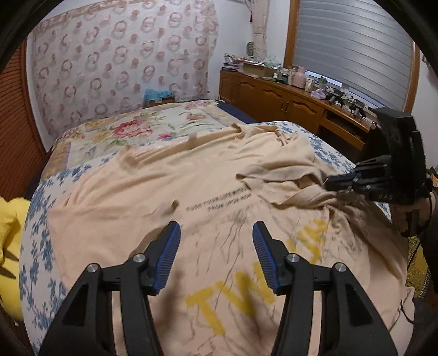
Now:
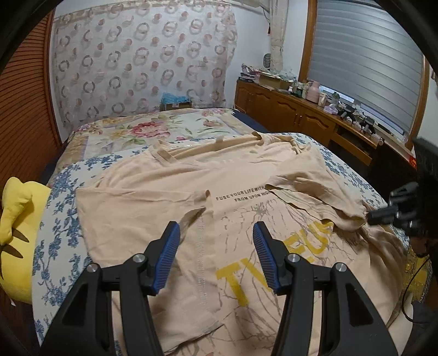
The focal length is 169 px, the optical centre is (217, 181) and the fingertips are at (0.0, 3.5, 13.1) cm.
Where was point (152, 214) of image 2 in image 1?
[117, 233]
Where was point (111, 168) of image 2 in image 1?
[79, 181]
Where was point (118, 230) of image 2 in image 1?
[85, 254]
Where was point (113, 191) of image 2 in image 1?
[79, 209]
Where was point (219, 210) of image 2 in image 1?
[190, 223]
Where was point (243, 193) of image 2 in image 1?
[218, 200]
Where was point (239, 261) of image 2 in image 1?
[212, 284]
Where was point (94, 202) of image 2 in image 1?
[63, 223]
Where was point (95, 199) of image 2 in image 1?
[63, 219]
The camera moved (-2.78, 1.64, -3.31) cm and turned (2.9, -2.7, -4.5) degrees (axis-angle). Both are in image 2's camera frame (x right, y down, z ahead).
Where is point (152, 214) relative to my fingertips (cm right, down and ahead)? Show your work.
In image 1: (117, 233)
Lens distortion: too large to triangulate
Estimated depth ~ 19.1 cm
Right of the camera ~ -7.8 cm
Down from the camera ~ 3.9 cm
From the fingertips = (right, down, depth) - fingertips = (-7.8, 3.9, 19.1) - (0.0, 3.5, 13.1) = (-7.8, 0.4, 6.0) cm
If I closed now, would that point be between the fingertips? no
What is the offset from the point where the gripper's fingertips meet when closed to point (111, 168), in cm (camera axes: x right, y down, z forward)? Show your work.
In image 1: (79, 181)
Lens distortion: too large to triangulate
Estimated depth ~ 23.9 cm
Right of the camera ~ -17.7 cm
Down from the camera ~ -2.3 cm
From the fingertips = (right, down, depth) - fingertips = (-17.7, -2.3, 23.9) - (0.0, 3.5, 13.1) = (-17.7, -5.8, 10.8) cm
If I closed now, would that point be between the fingertips? no
